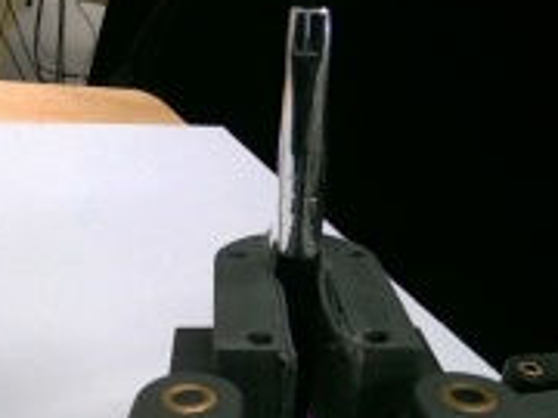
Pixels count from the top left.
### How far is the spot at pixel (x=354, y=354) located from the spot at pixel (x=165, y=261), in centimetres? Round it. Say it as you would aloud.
thirty-five centimetres

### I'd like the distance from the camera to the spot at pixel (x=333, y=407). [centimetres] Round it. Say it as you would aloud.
eight centimetres

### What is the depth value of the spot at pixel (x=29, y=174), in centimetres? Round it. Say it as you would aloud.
forty-two centimetres

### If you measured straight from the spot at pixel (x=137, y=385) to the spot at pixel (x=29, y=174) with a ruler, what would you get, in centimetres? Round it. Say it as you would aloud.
eighteen centimetres

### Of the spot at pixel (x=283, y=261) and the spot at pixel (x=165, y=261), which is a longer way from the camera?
the spot at pixel (x=165, y=261)

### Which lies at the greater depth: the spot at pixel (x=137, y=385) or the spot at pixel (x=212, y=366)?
the spot at pixel (x=137, y=385)

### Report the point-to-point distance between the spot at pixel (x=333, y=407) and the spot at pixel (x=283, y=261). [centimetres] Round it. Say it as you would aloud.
two centimetres

